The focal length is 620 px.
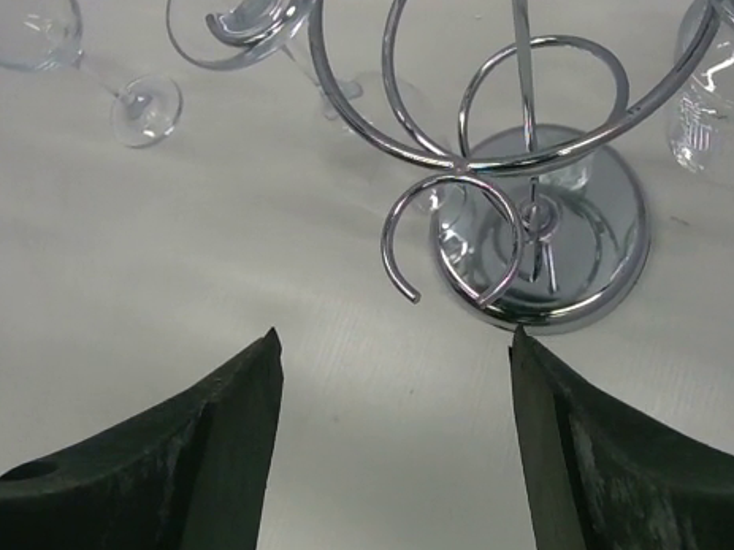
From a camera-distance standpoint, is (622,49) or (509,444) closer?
(509,444)

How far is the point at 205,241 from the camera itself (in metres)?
0.51

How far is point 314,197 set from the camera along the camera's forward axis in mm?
485

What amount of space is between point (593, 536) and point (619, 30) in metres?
0.45

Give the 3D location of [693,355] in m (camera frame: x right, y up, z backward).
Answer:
(0.204, -0.051, -0.372)

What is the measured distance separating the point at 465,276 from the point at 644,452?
0.34 metres

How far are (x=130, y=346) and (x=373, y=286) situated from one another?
20.1 cm

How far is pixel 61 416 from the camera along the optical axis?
0.51 metres

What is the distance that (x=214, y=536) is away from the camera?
0.335 feet

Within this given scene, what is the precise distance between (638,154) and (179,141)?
14.48 inches

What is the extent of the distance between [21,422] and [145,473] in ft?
1.68

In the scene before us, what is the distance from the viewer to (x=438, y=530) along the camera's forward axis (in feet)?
1.30

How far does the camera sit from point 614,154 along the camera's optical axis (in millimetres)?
409

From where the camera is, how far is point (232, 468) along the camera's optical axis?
0.365ft

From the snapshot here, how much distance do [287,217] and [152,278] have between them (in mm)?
121

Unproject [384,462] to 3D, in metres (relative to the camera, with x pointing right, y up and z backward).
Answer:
(0.012, -0.125, -0.418)

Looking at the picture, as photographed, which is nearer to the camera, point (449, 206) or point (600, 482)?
point (600, 482)

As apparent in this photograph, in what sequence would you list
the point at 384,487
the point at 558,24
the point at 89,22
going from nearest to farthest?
the point at 384,487, the point at 558,24, the point at 89,22

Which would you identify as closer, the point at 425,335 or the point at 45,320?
the point at 425,335

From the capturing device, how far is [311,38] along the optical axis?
237 mm

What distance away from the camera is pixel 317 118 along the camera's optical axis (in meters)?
0.50

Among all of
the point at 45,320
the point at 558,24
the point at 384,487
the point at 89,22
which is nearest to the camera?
the point at 384,487

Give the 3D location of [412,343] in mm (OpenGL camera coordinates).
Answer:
(32, -47, -432)
